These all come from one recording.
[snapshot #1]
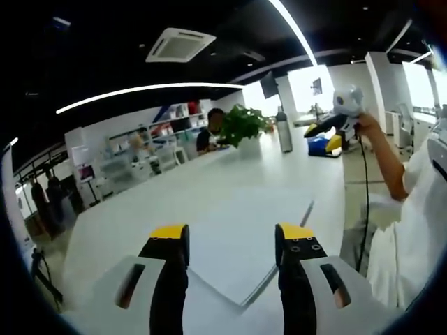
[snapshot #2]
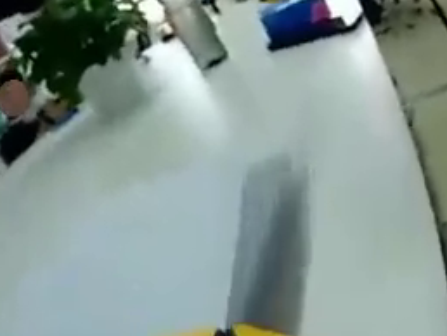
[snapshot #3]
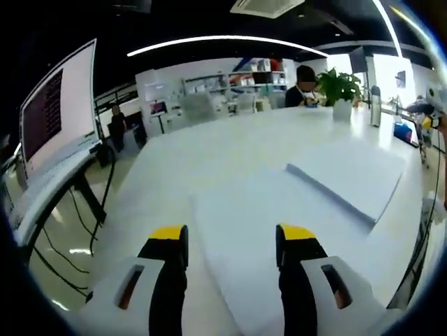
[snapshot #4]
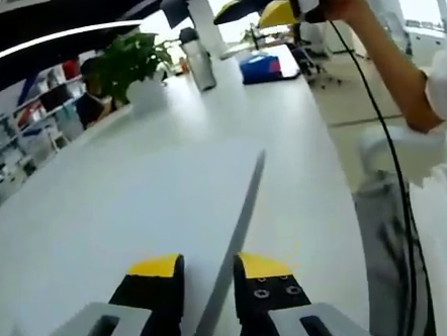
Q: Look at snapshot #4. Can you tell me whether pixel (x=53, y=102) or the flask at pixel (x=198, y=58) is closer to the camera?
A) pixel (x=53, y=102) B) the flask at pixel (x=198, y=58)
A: B)
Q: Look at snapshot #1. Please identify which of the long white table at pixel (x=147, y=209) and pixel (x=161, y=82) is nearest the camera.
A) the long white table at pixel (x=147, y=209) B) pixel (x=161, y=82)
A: A)
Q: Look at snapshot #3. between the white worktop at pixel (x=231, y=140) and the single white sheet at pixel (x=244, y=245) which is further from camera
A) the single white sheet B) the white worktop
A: B)
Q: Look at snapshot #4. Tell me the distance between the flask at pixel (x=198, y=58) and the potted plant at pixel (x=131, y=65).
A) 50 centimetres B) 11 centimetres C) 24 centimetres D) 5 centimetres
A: C)
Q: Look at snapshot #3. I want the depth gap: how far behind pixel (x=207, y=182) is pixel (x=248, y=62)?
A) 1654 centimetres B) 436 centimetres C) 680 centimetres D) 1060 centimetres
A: B)
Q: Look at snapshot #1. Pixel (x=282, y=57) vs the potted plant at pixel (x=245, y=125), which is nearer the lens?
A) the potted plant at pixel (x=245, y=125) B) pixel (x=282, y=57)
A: A)
